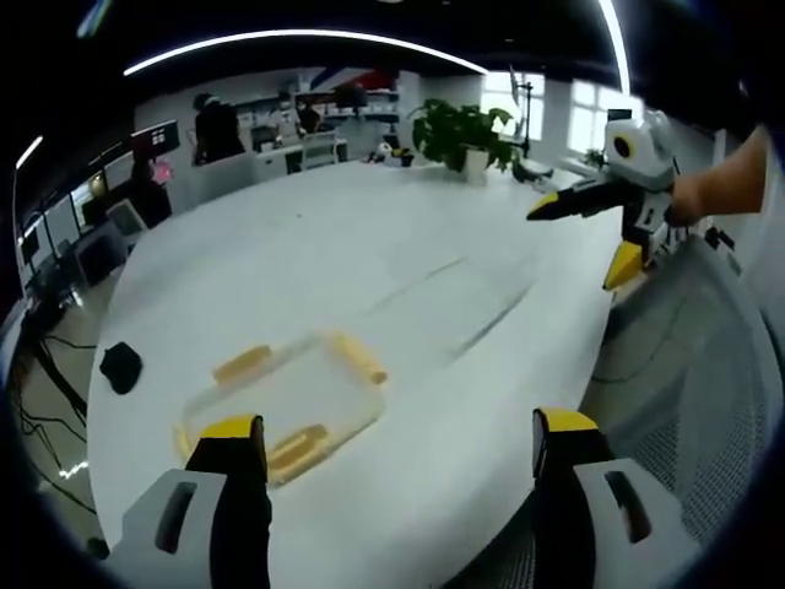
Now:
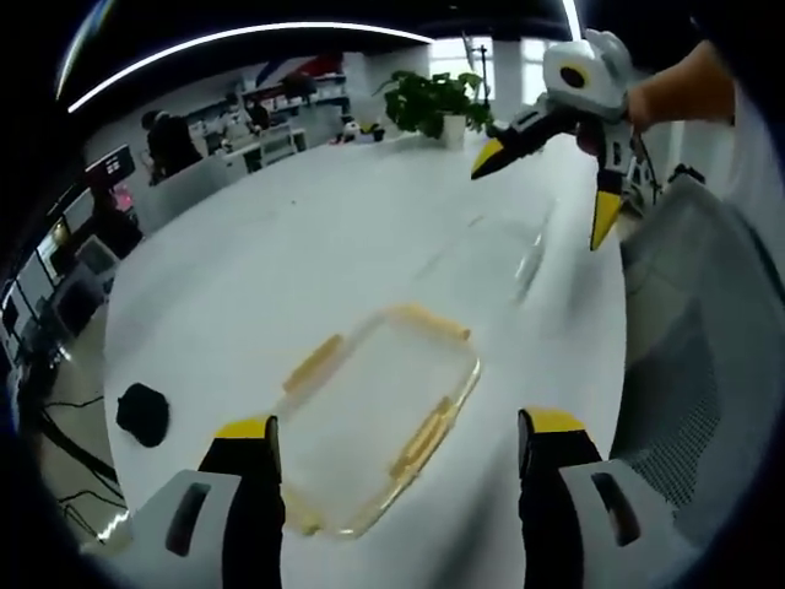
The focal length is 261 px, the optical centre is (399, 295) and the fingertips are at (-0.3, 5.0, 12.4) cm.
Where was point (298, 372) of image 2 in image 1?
[227, 366]
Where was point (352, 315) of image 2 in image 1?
[297, 330]
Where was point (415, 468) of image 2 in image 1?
[279, 475]
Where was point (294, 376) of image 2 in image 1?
[224, 368]
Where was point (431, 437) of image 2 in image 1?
[295, 455]
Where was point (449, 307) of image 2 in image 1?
[382, 346]
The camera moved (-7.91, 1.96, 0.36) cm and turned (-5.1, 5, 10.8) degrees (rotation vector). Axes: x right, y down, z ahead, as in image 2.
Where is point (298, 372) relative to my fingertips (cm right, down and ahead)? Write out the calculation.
In image 1: (227, 366)
Lens distortion: too large to triangulate
Depth by eye ≈ 16.7 cm
Right of the camera ≈ -7.0 cm
Down from the camera ≈ 5.3 cm
Offset = (right, down, depth) - fingertips = (-7.0, 5.3, 16.7) - (-0.3, 5.0, 12.4) = (-6.7, 0.3, 4.3) cm
If I closed now, would that point be between the fingertips? no
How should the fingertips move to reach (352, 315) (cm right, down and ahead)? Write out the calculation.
In image 1: (297, 330)
Lens distortion: too large to triangulate
Depth by eye ≈ 24.6 cm
Right of the camera = (x - centre x) × depth / focal length = (352 - 399) × 24.6 / 261 = -4.4 cm
Down from the camera = (y - centre y) × depth / focal length = (315 - 295) × 24.6 / 261 = 1.9 cm
Offset = (right, down, depth) - fingertips = (-4.4, 1.9, 24.6) - (-0.3, 5.0, 12.4) = (-4.1, -3.1, 12.2) cm
If I closed now, would that point be between the fingertips? no
